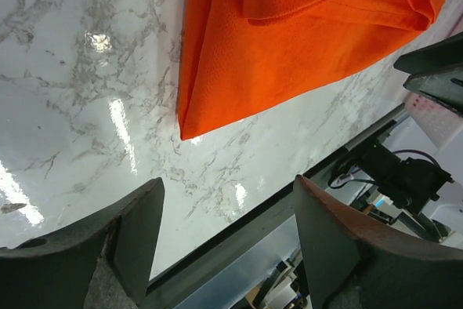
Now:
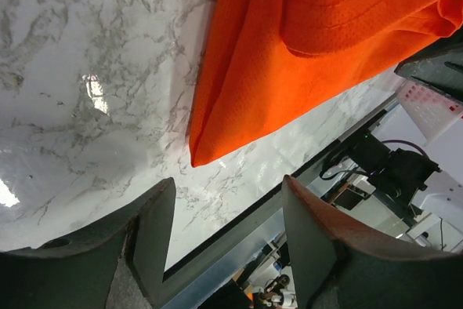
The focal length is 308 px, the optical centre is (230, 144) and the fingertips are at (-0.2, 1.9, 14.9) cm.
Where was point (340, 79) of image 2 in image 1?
[321, 68]
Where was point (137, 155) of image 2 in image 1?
[131, 124]
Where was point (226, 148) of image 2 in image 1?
[210, 123]
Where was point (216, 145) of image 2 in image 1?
[200, 118]
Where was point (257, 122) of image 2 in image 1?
[236, 97]
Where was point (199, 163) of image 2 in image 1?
[187, 137]
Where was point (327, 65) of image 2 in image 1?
[302, 51]
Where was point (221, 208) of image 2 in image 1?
[222, 202]
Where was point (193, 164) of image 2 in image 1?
[182, 137]
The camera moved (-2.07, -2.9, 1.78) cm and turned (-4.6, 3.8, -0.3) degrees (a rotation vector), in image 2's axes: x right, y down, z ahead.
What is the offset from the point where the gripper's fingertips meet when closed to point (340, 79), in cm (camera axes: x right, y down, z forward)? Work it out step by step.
Match in image 1: (321, 68)
Lens distortion: small
Corrected for the turn = (321, 68) rotated by (4.6, -3.8, 0.3) degrees = (301, 43)
Disparity in x = 301 - 340 = -39 px
Pixels from centre = 301 - 230 = 71 px
Depth = (focal length * move right - pixels from centre * move ahead) / disparity = (308 * (-2.07) - 71 * 1.78) / (-39) = (-637.56 - 126.38) / (-39) = -763.94 / (-39) = 19.6 cm
Right of the camera = (x - centre x) * depth / focal length = (340 - 230) * 19.6 / 308 = 7.0 cm
Down from the camera = (y - centre y) * depth / focal length = (79 - 144) * 19.6 / 308 = -4.1 cm
Offset = (right, down, depth) - fingertips = (7.0, -4.1, 19.6) - (-0.2, 1.9, 14.9) = (7.2, -6.0, 4.7) cm
Between the fingers? no
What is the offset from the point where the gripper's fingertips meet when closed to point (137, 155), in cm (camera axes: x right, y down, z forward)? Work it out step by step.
Match in image 1: (131, 124)
Lens distortion: small
Corrected for the turn = (131, 124) rotated by (4.6, -3.8, 0.3) degrees = (107, 98)
Disparity in y = 98 - 155 = -57 px
Pixels from centre = 98 - 144 = -46 px
Depth = (focal length * move down - pixels from centre * move ahead) / disparity = (308 * (-2.9) - (-46) * 1.78) / (-57) = (-893.2 - (-81.88)) / (-57) = -811.32 / (-57) = 14.2 cm
Right of the camera = (x - centre x) * depth / focal length = (137 - 230) * 14.2 / 308 = -4.3 cm
Down from the camera = (y - centre y) * depth / focal length = (155 - 144) * 14.2 / 308 = 0.5 cm
Offset = (right, down, depth) - fingertips = (-4.3, 0.5, 14.2) - (-0.2, 1.9, 14.9) = (-4.1, -1.4, -0.7) cm
Between the fingers? maybe
